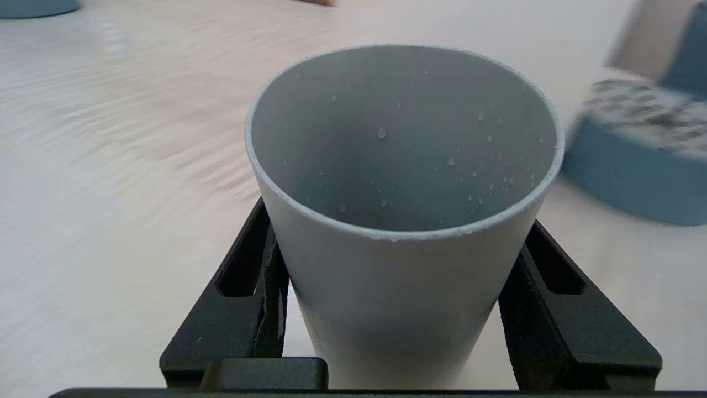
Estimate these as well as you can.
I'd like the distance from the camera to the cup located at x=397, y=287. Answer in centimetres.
7.6 cm

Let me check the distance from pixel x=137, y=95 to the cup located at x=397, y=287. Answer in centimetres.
39.7 cm

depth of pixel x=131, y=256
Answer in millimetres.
210 mm

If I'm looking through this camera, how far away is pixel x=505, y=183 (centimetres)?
11.0 cm

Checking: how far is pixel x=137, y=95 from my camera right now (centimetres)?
37.0 cm

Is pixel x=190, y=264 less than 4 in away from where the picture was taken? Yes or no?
No

